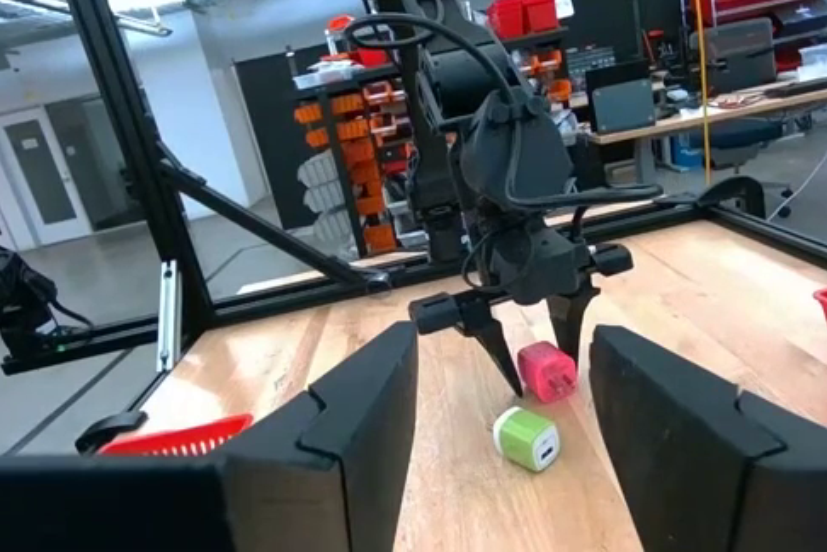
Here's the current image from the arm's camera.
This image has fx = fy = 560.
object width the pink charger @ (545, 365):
1.6in.
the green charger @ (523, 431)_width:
1.8in.
